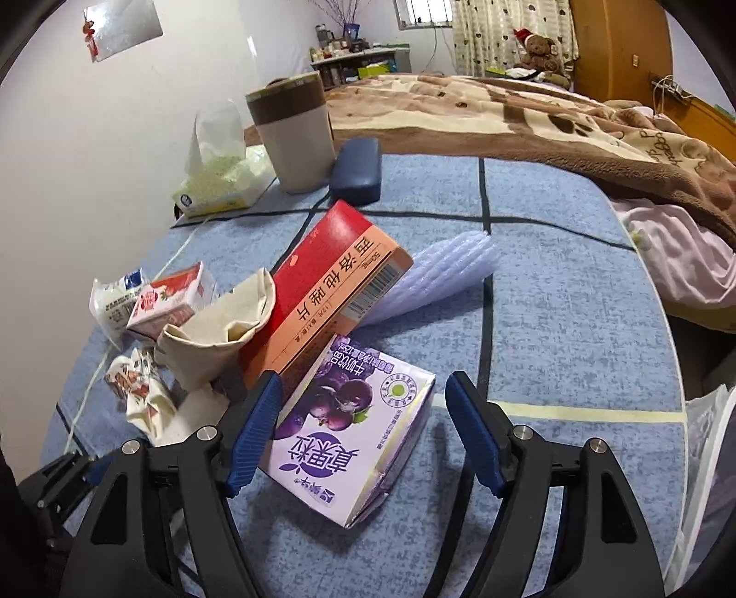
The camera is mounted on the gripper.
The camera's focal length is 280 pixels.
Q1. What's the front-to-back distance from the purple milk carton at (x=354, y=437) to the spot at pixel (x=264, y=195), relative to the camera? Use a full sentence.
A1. The distance from the camera to the spot at pixel (x=264, y=195) exceeds that to the purple milk carton at (x=354, y=437) by 21.8 centimeters.

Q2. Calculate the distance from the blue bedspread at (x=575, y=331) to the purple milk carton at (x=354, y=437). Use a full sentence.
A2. Taking depth into account, the blue bedspread at (x=575, y=331) and the purple milk carton at (x=354, y=437) are 14.0 centimeters apart.

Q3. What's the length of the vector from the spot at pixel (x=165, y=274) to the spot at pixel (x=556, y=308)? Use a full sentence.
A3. A string stretched from the spot at pixel (x=165, y=274) to the spot at pixel (x=556, y=308) would measure 35.8 centimeters.

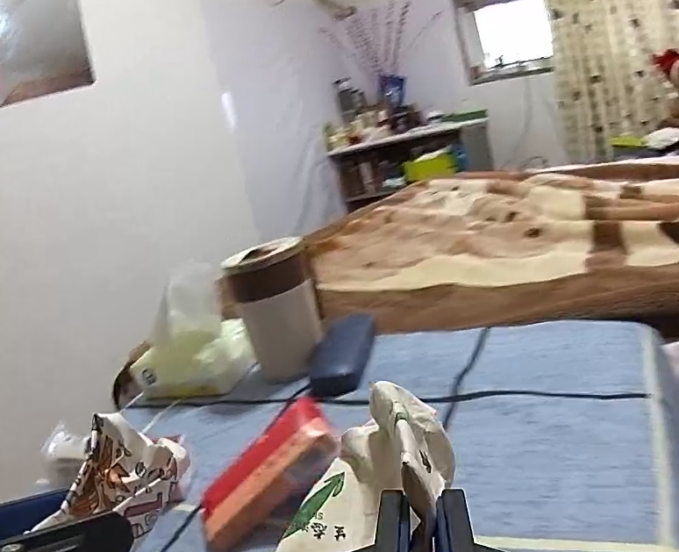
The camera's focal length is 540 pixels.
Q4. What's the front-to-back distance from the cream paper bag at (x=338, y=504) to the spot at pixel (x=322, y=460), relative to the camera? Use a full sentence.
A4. The distance from the camera to the spot at pixel (x=322, y=460) exceeds that to the cream paper bag at (x=338, y=504) by 16.1 centimeters.

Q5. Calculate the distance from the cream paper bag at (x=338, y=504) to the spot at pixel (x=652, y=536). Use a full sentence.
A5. Taking depth into account, the cream paper bag at (x=338, y=504) and the spot at pixel (x=652, y=536) are 18.0 centimeters apart.

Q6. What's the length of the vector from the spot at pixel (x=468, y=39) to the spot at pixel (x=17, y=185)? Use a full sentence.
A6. A string stretched from the spot at pixel (x=468, y=39) to the spot at pixel (x=17, y=185) would measure 220.0 centimeters.

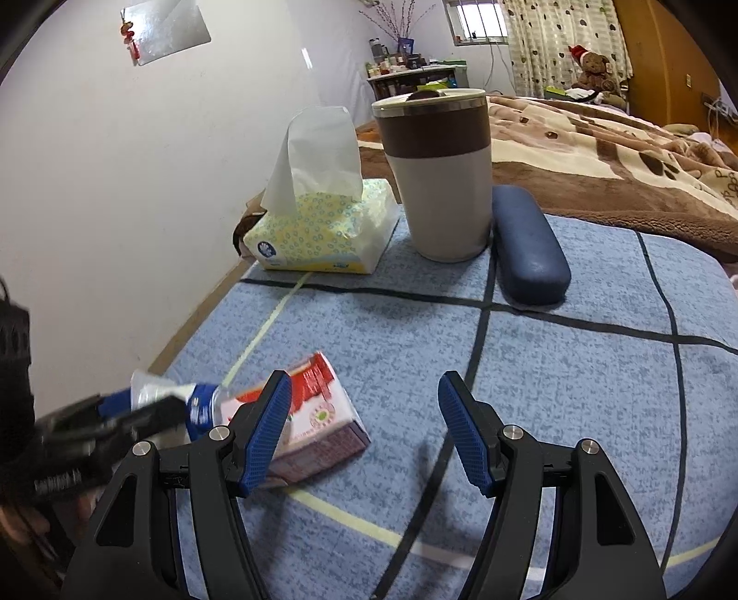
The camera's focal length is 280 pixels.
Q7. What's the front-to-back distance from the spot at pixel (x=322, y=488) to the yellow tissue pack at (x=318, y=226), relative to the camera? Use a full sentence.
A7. The distance from the camera to the yellow tissue pack at (x=318, y=226) exceeds that to the spot at pixel (x=322, y=488) by 10.3 centimeters.

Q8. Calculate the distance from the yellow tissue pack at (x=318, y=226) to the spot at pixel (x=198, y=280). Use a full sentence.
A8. Taking depth into account, the yellow tissue pack at (x=318, y=226) and the spot at pixel (x=198, y=280) are 102.2 centimeters apart.

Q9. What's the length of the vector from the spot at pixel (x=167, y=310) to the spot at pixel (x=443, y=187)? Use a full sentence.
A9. A string stretched from the spot at pixel (x=167, y=310) to the spot at pixel (x=443, y=187) would measure 111.0 centimeters.

